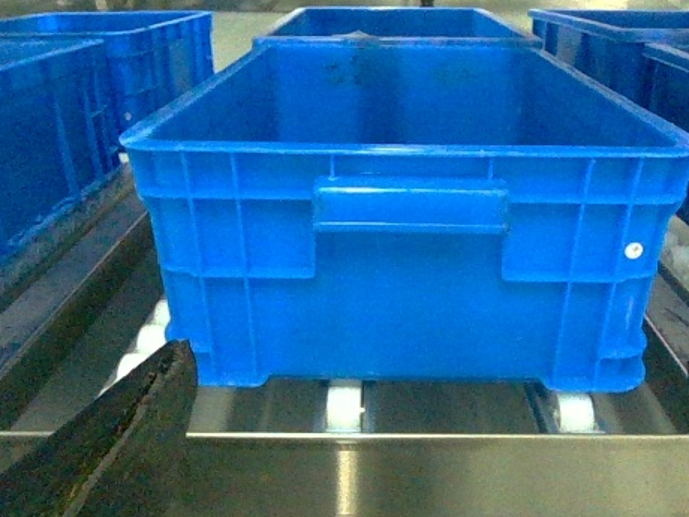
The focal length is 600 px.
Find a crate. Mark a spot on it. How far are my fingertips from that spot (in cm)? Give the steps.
Where the fingertips would meet: at (435, 367), depth ≈ 10.1 cm
Crate: at (367, 215), depth ≈ 31.9 cm
Forward = object depth - fingertip depth = 31.9 - 10.1 = 21.8 cm
Right of the fingertips ≈ -1.7 cm
Down from the fingertips ≈ -3.2 cm
Total distance = sqrt(forward^2 + right^2 + down^2) = sqrt(21.8^2 + (-1.7)^2 + (-3.2)^2) = 22.1 cm
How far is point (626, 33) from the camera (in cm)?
75.0
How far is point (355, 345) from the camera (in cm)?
37.3
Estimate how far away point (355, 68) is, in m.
0.71
